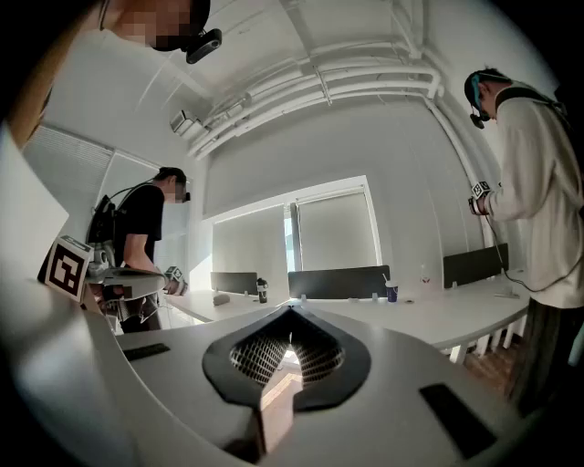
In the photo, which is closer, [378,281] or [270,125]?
[378,281]

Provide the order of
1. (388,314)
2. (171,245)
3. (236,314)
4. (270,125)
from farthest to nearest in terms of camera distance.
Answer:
(270,125)
(171,245)
(236,314)
(388,314)

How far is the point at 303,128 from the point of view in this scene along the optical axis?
1423 millimetres

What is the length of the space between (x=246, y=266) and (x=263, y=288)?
59.4cm

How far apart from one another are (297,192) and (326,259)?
2.355 ft

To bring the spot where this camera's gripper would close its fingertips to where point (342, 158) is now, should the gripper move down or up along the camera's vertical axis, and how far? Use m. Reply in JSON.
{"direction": "up", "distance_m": 0.814}

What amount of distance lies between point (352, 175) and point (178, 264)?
2203 mm

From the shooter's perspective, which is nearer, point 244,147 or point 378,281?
point 378,281

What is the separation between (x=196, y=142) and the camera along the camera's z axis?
5.238 feet

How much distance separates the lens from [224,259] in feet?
5.86

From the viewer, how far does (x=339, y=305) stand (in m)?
0.89

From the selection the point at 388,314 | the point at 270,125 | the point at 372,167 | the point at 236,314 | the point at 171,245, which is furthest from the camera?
the point at 270,125

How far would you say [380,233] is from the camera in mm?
973

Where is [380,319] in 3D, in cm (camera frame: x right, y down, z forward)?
(46.4, 43.2, 57.4)

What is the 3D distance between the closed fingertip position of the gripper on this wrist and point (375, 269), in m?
1.02

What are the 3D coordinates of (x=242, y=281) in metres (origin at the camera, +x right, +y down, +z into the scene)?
(-0.522, 0.480, 1.384)

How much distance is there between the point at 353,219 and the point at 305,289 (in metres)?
0.78

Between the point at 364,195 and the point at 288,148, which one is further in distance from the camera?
the point at 288,148

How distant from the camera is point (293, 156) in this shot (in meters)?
1.41

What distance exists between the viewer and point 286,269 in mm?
1400

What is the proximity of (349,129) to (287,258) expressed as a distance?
156.4 cm

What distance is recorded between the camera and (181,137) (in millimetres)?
1540

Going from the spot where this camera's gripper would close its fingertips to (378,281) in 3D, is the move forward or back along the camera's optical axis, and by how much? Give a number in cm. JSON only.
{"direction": "forward", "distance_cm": 76.7}

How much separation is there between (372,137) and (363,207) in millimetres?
748

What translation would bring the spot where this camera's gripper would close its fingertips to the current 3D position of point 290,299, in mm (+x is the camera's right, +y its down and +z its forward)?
(1, 507, 1047)

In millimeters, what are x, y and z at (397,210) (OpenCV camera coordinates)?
(872, -216, 959)

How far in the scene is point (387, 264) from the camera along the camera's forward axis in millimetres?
861
